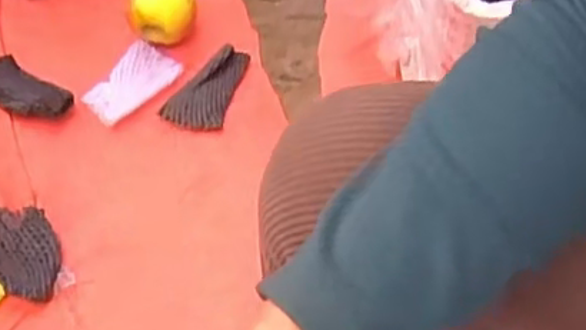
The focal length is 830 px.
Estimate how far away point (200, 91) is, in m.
0.98
